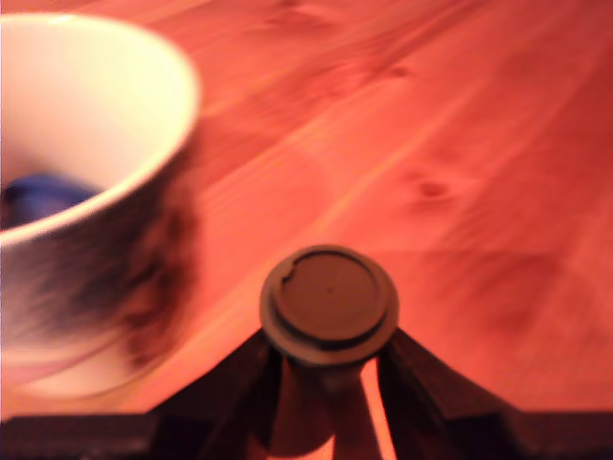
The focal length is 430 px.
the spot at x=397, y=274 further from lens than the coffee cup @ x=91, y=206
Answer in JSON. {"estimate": true}
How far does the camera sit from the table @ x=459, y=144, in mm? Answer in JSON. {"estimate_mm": 232}
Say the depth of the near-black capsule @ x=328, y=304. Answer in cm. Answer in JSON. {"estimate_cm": 10.0}
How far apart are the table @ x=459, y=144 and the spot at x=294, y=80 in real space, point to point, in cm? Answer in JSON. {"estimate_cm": 10.2}
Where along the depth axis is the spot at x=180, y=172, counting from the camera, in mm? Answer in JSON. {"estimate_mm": 96}
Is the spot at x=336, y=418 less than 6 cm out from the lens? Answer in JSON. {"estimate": false}
